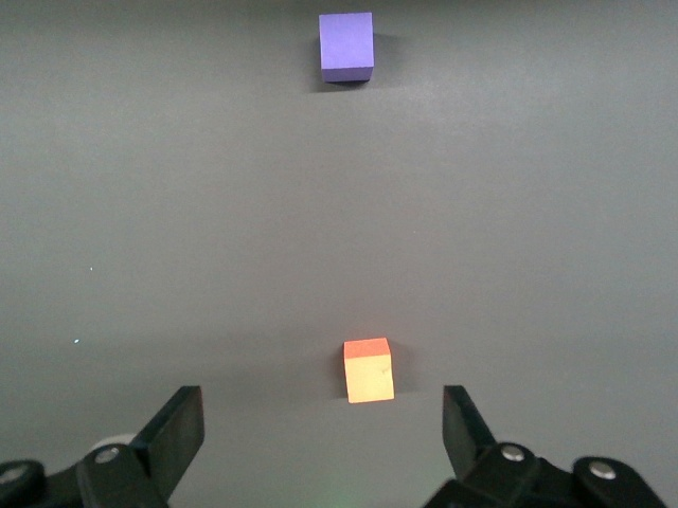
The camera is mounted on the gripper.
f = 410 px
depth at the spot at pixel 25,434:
61.5 cm
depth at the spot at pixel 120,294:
58.1 cm
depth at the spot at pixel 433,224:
56.4 cm
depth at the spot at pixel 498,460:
10.3 cm
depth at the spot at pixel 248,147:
54.8 cm
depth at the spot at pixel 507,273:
57.4 cm
